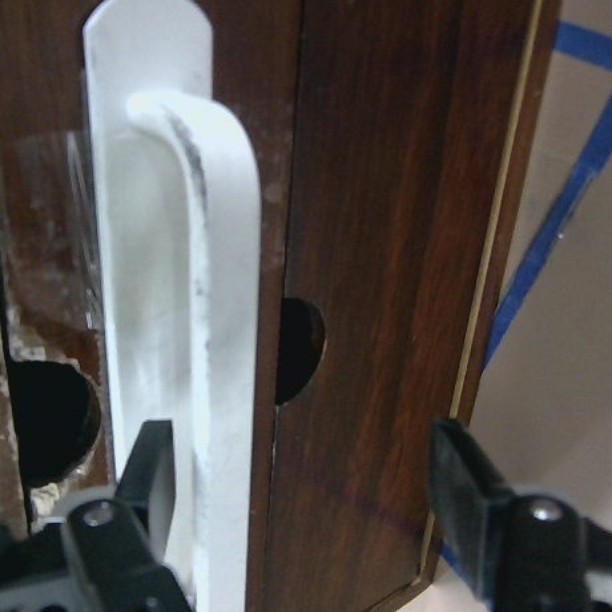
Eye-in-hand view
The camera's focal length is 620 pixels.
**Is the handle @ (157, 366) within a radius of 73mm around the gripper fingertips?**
yep

